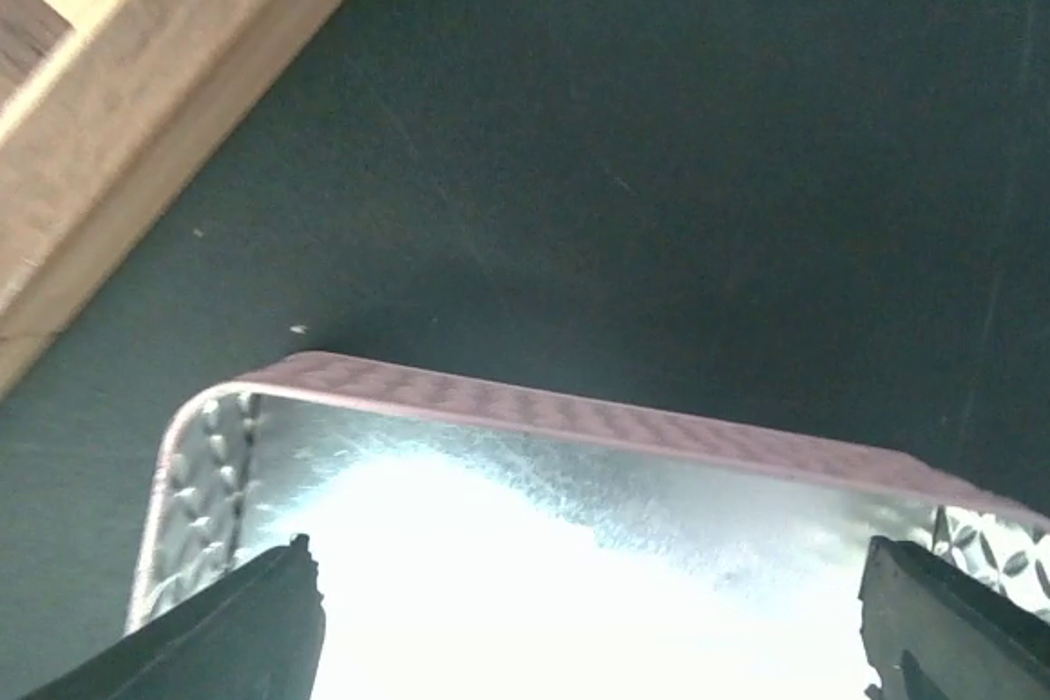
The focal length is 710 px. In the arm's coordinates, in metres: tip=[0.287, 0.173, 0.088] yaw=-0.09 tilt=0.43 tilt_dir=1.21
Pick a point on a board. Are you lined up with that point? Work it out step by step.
Board: pixel (142, 46)
Where the gripper would land: (553, 458)
Error right in the image ≈ -0.080 m
Error up in the image ≈ 0.087 m
Image right, in the arm's axes = (cos(yaw), sin(yaw)) = (cos(-0.09), sin(-0.09)) = (0.996, -0.090)
Image up, in the arm's axes = (-sin(yaw), cos(yaw)) = (0.090, 0.996)
Move = error right × image right + error up × image up = -0.080 × (0.996, -0.090) + 0.087 × (0.090, 0.996) = (-0.072, 0.094) m
Goal = tip + move = (0.287, 0.173) + (-0.072, 0.094) = (0.215, 0.267) m
Distance to move = √((-0.072)² + 0.094²) = 0.118 m
Lined up (within 0.02 m)? 0.118 ≥ 0.02, so no
